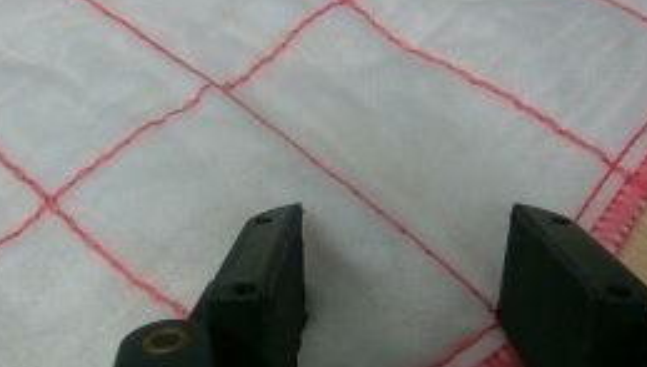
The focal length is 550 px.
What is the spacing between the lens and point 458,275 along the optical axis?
0.111 meters

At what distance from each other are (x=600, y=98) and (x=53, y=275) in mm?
133

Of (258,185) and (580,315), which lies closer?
(580,315)

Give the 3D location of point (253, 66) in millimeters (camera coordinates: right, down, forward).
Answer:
(-18, -30, 143)

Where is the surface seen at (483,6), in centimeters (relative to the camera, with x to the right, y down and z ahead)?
(4.4, -4.8, 15.0)

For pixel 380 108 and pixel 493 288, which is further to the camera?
pixel 380 108

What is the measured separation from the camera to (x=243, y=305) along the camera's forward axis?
6.8 centimetres

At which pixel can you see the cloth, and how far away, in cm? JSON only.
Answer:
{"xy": [136, 88], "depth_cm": 14.1}

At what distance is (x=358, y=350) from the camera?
10.4cm

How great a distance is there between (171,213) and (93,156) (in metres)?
0.026

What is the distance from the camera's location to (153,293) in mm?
113

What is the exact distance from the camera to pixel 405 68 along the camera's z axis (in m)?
0.140

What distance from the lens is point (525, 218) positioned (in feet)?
0.285

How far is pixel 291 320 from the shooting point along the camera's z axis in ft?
0.273

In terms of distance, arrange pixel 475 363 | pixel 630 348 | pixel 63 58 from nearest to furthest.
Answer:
1. pixel 630 348
2. pixel 475 363
3. pixel 63 58

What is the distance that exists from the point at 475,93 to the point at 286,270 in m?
0.078

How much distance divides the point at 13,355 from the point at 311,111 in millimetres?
83

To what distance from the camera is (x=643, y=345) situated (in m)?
0.064
